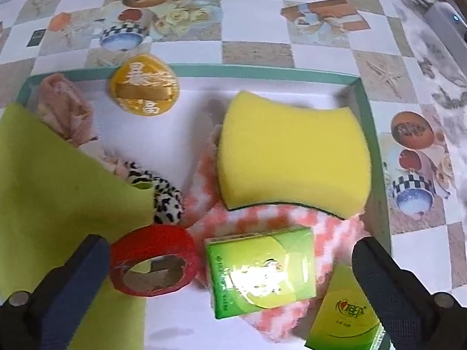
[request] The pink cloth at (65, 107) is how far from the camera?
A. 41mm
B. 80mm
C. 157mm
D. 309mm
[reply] C. 157mm
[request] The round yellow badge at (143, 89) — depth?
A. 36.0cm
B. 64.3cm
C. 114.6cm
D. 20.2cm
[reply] D. 20.2cm
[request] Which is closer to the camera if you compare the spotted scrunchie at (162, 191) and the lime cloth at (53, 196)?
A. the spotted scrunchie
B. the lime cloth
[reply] B. the lime cloth
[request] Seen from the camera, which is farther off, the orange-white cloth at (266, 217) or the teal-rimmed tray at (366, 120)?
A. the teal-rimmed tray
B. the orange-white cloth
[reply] A. the teal-rimmed tray
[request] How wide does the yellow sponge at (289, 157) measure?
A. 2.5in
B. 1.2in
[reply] A. 2.5in
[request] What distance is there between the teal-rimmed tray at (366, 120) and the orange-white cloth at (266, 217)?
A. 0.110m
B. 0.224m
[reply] A. 0.110m
